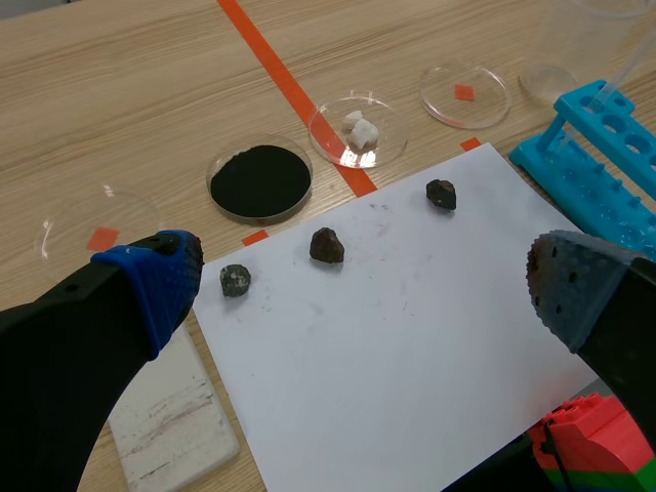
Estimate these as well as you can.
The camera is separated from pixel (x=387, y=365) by 0.276 m.
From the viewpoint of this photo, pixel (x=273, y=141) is 0.370 m away.
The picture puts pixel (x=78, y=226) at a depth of 0.320 m.
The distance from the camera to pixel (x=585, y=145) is 0.382 m.
